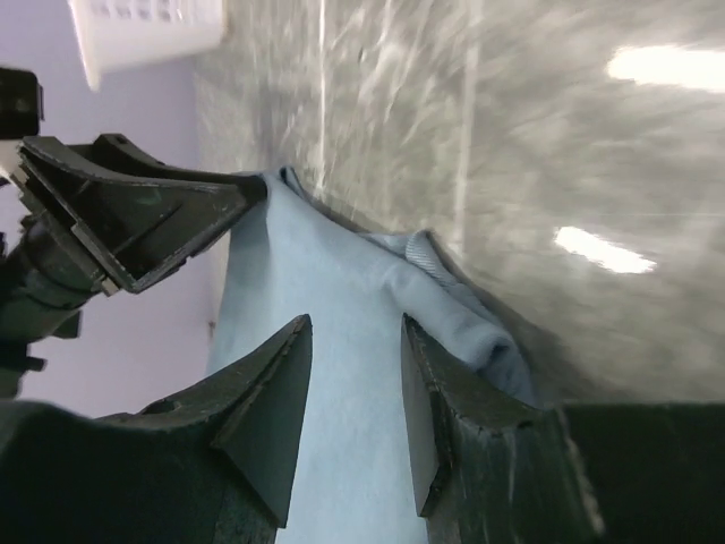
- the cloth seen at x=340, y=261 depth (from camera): 18.8 cm
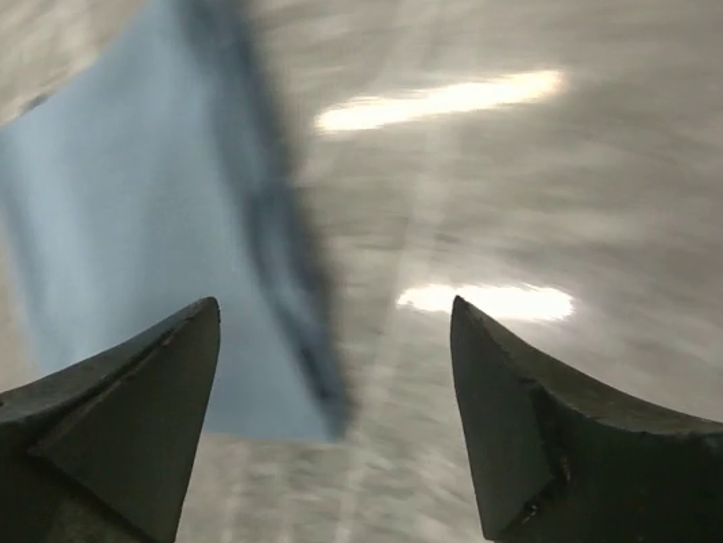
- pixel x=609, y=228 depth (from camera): 18.7 cm
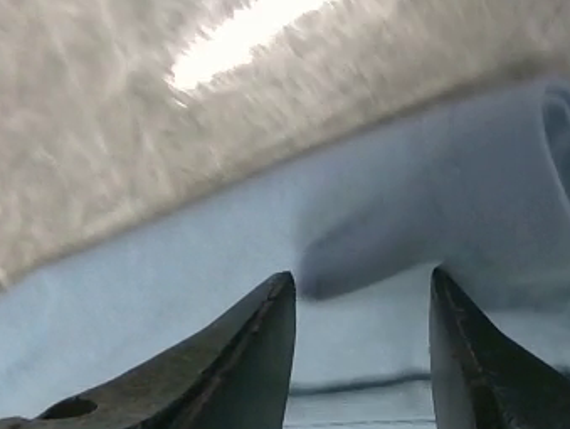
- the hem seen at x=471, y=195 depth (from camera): 13.4 cm
